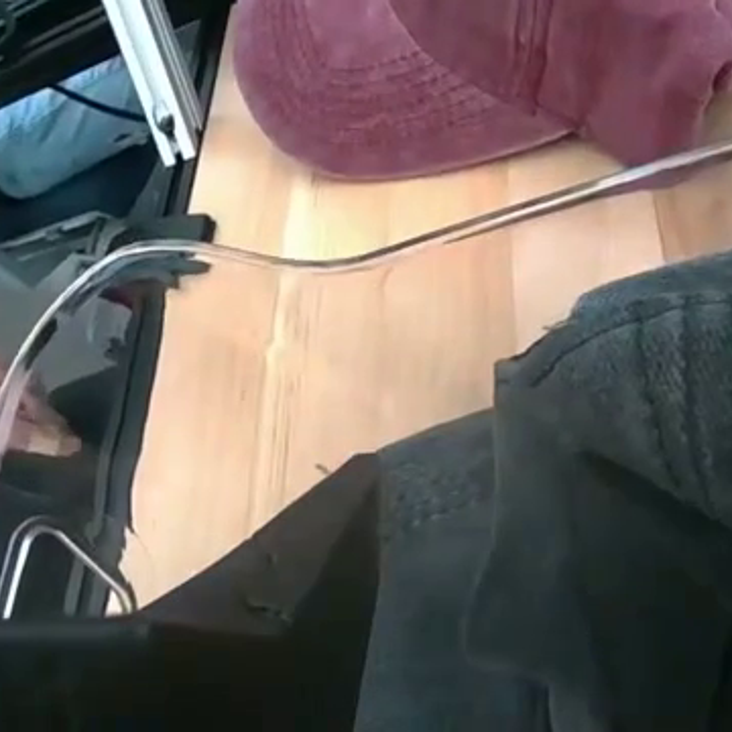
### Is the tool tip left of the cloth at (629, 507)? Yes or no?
Yes

